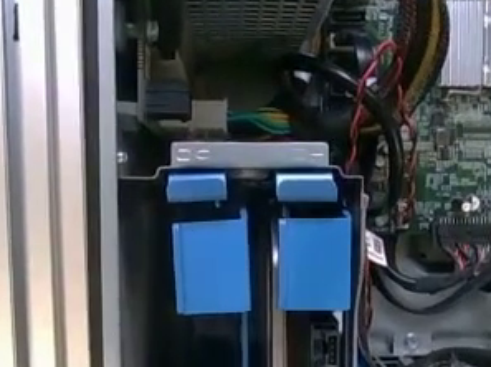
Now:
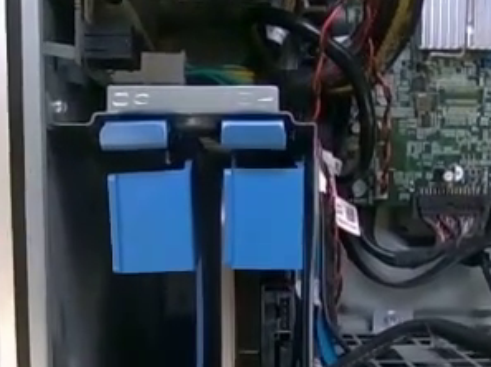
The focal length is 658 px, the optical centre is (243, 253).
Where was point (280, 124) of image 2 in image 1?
[330, 178]
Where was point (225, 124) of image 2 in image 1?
[280, 178]
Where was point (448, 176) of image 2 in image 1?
[466, 206]
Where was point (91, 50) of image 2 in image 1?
[152, 105]
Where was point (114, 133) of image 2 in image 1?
[180, 187]
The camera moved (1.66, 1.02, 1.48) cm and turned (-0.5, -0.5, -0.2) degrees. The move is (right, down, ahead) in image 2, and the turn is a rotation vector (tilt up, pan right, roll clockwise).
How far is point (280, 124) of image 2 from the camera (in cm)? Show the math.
Same point in image 1: (330, 178)
Lens distortion: small
Corrected for the turn = (330, 178) rotated by (0.5, 0.5, 0.2) degrees = (336, 172)
Disparity in x = 336 - 280 = 56 px
Pixels from centre = 336 - 243 = 93 px
Depth = (focal length * move right - pixels from centre * move ahead) / disparity = (658 * 1.66 - 93 * 1.48) / 56 = (1092.28 - 137.64) / 56 = 954.64 / 56 = 17.0 cm
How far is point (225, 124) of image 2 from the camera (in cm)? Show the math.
Same point in image 1: (280, 178)
Lens distortion: small
Corrected for the turn = (280, 178) rotated by (0.5, 0.5, 0.2) degrees = (286, 172)
Disparity in x = 286 - 225 = 61 px
Pixels from centre = 286 - 243 = 43 px
Depth = (focal length * move right - pixels from centre * move ahead) / disparity = (658 * 1.66 - 43 * 1.48) / 61 = (1092.28 - 63.64) / 61 = 1028.64 / 61 = 16.9 cm
